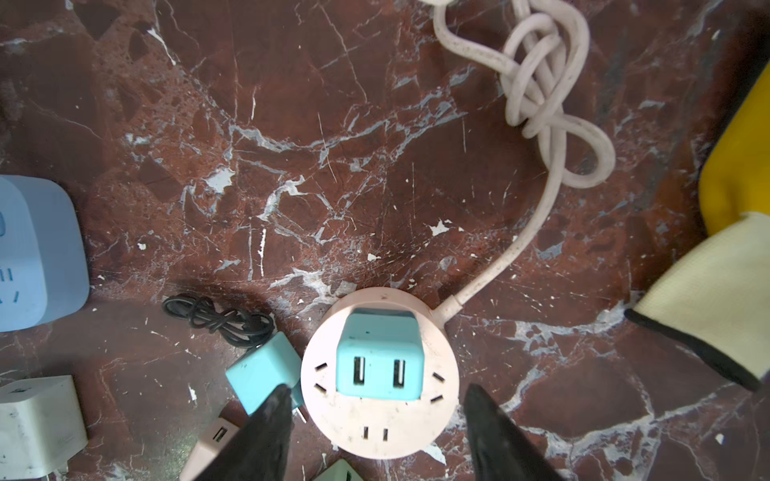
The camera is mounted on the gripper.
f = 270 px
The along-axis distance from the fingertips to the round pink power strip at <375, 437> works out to 4.2cm.
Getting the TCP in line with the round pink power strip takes 0.1cm to the left and 9.7cm down.
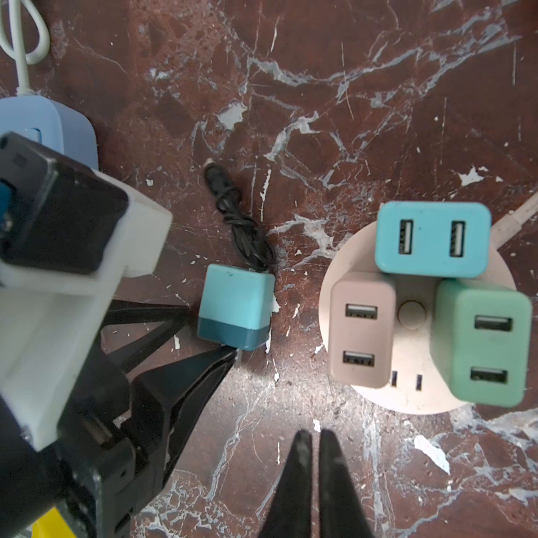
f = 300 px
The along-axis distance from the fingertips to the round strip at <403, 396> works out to 5.6cm.
